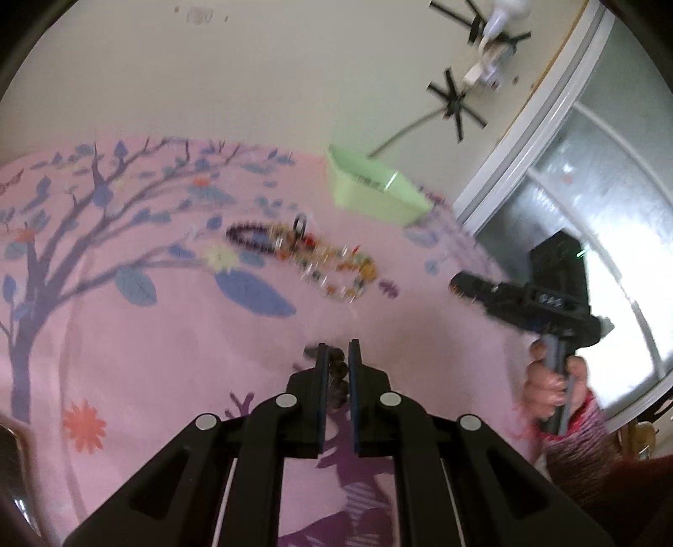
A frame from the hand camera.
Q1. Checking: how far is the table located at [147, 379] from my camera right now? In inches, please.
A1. Around 4.8 in.

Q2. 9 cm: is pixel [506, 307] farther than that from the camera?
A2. Yep.

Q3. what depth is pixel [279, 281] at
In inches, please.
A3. It's 8.7 in away.

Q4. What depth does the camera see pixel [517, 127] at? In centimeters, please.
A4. I'd estimate 49.1 cm.

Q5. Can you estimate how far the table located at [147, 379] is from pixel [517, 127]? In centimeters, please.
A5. Somewhere around 89.1 cm.

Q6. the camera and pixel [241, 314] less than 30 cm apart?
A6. Yep.

